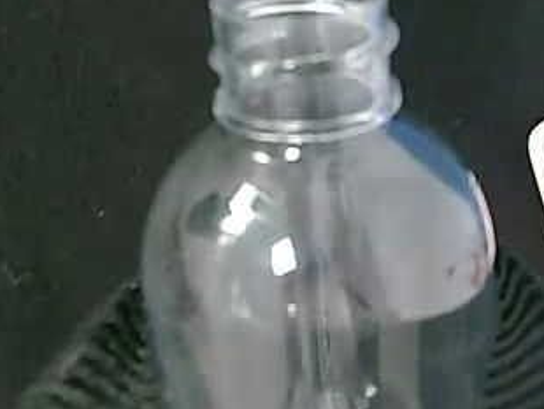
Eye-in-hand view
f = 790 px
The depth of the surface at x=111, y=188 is 18.9 cm.
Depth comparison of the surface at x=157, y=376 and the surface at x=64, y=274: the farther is the surface at x=64, y=274.
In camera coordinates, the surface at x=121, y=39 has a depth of 18.9 cm.
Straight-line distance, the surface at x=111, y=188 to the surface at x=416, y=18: 8.7 cm.
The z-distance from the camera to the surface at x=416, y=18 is 20.3 cm.
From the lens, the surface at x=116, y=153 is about 18.9 cm away.
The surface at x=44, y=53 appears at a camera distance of 18.6 cm.
